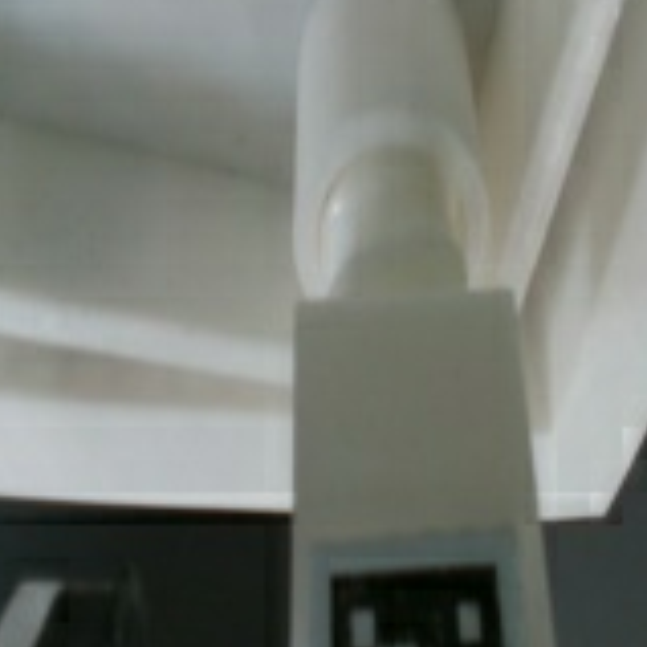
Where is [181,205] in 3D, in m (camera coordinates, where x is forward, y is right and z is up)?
(0.133, -0.029, 0.014)

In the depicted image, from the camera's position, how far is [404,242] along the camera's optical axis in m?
0.08

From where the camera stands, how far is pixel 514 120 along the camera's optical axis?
4.36 inches

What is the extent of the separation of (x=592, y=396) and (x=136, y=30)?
0.316 feet

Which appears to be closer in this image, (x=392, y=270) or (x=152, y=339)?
(x=392, y=270)

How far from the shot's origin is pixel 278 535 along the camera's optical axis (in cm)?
19.5

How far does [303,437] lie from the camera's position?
0.235ft

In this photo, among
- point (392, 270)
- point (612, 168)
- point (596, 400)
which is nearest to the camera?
point (392, 270)

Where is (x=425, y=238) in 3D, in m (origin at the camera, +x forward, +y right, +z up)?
(0.084, 0.013, 0.006)

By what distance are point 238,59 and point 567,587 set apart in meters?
0.15

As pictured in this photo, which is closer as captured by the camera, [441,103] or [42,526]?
[441,103]

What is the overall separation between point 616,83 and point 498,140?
0.074 feet

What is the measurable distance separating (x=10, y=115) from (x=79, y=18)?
2.1 cm

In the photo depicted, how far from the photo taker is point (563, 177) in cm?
10.4

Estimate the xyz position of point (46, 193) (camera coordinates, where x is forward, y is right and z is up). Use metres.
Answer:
(0.128, -0.053, 0.014)

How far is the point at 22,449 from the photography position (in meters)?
0.13

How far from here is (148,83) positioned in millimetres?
128

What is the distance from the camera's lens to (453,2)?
0.12 m

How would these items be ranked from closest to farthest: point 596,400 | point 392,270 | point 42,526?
point 392,270 → point 596,400 → point 42,526

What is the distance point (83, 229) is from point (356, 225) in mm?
64

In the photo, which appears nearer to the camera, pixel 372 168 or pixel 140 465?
pixel 372 168

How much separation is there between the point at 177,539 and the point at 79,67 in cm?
9.3

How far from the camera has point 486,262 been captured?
0.11 m
